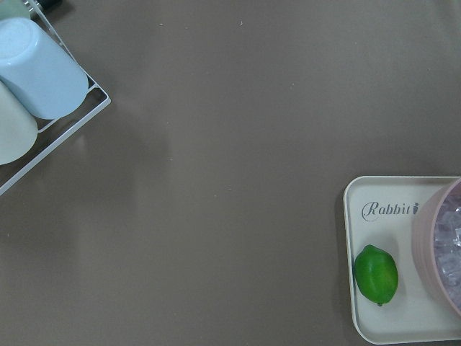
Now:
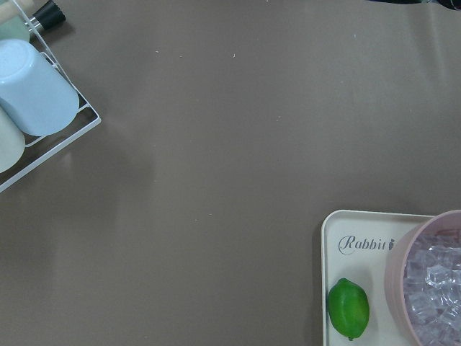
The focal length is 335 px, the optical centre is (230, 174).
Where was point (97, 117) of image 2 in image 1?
[107, 97]
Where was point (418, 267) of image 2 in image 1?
[445, 229]
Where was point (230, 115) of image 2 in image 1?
[242, 86]
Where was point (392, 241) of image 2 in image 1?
[416, 204]
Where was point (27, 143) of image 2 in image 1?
[39, 128]
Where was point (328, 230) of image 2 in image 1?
[350, 197]
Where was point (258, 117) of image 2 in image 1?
[271, 86]
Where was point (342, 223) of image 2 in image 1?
[364, 190]
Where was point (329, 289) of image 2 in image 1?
[355, 257]
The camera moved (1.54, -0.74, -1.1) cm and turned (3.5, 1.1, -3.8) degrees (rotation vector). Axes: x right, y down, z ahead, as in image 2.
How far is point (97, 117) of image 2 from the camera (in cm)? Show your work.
In image 1: (107, 97)
Lens distortion: small
Corrected for the turn = (107, 97) rotated by (-3.5, -1.1, 3.8) degrees = (106, 110)
Disparity in x = 106 - 97 = 9 px, too small to triangulate
Depth by eye ≈ 47.5 cm
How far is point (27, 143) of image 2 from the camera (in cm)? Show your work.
In image 1: (39, 128)
Lens distortion: small
Corrected for the turn = (39, 128) rotated by (-3.5, -1.1, 3.8) degrees = (35, 136)
Disparity in x = 35 - 27 = 8 px, too small to triangulate
Depth by eye ≈ 44.8 cm
